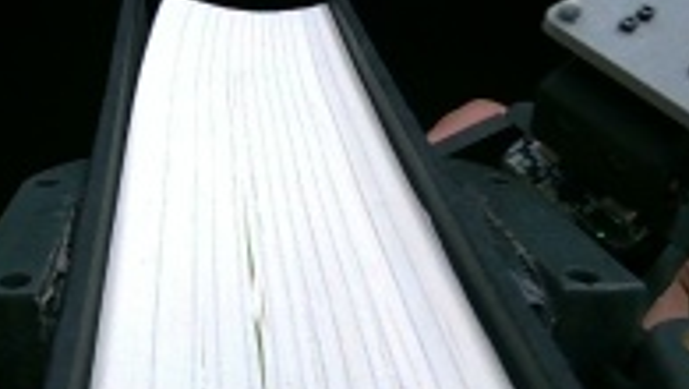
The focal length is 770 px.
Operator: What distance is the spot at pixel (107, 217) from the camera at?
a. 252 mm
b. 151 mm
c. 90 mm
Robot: c
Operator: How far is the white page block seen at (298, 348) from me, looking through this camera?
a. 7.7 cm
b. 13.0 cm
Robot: a
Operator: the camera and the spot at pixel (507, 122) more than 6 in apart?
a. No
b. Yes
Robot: b
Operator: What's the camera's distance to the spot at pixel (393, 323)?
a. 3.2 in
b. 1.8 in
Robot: a
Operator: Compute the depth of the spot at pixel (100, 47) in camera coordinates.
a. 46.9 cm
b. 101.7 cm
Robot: b
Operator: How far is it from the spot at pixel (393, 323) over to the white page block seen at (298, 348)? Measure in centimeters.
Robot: 1.1 cm
